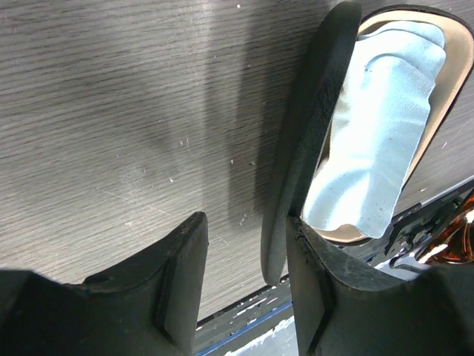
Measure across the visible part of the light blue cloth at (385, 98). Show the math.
Physical size ≈ 11.9 cm
Opposite edges: (346, 223), (410, 22)
Size in the image = √((410 − 346)² + (223 − 22)²) = 211 px
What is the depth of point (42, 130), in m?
0.115
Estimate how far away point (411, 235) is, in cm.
42.8
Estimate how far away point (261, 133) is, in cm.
17.5
